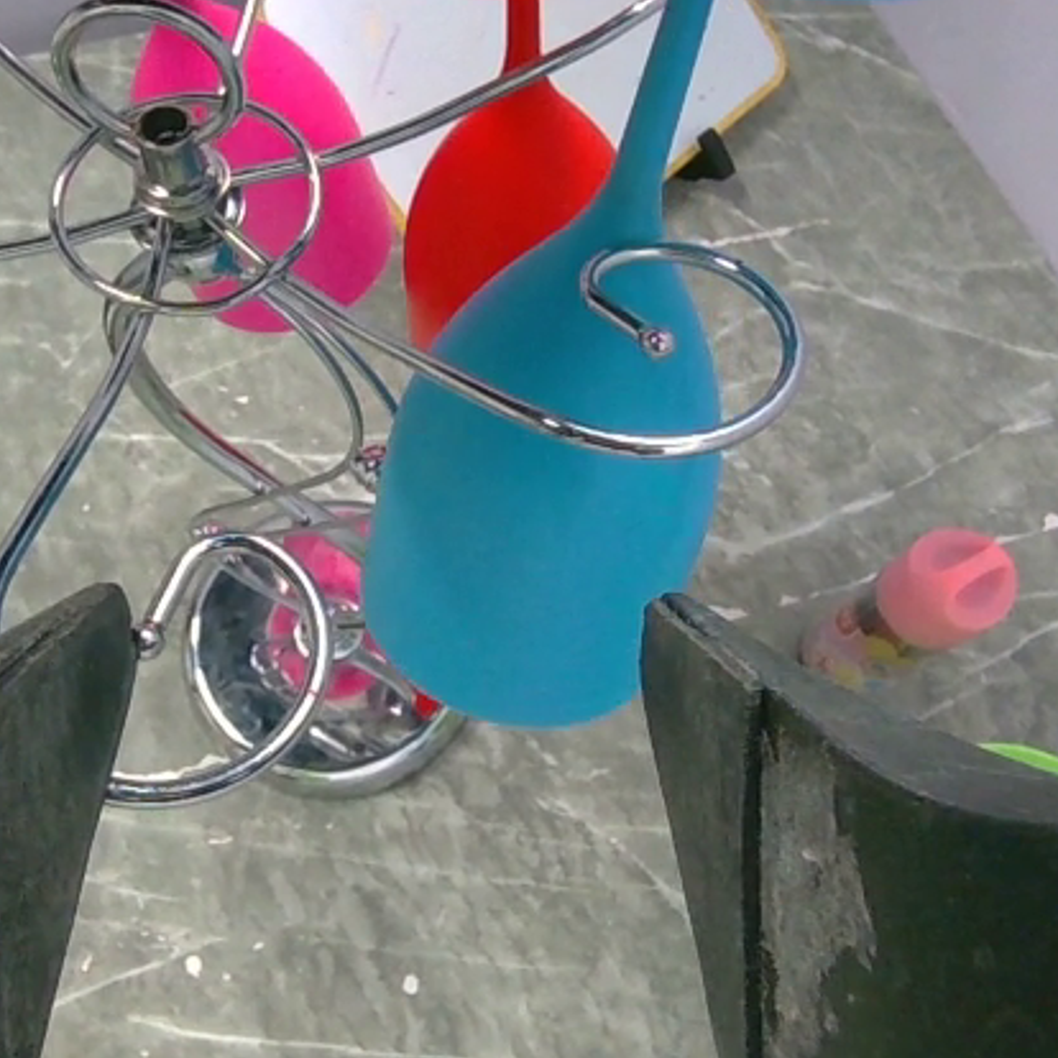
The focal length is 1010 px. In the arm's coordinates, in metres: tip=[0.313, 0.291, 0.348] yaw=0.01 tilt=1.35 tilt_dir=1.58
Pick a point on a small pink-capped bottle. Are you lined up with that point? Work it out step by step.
Small pink-capped bottle: pixel (949, 586)
Where the gripper would land if it went straight down: (414, 862)
Offset right in the picture ~ 0.201 m
Offset up in the picture ~ 0.084 m
Picture right, in the arm's axes = (cos(yaw), sin(yaw)) = (cos(0.01), sin(0.01)) = (1.000, 0.010)
Picture up, in the arm's axes = (-sin(yaw), cos(yaw)) = (-0.010, 1.000)
Move = offset right * picture right + offset up * picture up = 0.201 * (1.000, 0.010) + 0.084 * (-0.010, 1.000) = (0.200, 0.086) m
Goal = tip + move = (0.313, 0.291) + (0.200, 0.086) = (0.513, 0.377) m
Length of the move = sqrt(0.200**2 + 0.086**2) = 0.218 m
Lined up (within 0.02 m)? 0.218 >= 0.02, so no
